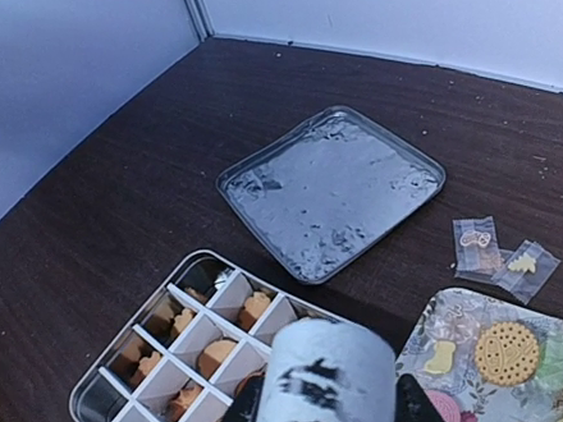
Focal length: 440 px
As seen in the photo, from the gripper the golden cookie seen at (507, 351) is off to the right.
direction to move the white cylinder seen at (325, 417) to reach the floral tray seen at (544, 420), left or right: right
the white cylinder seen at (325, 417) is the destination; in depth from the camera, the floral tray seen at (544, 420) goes closer
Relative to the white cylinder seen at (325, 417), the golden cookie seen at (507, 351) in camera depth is farther.
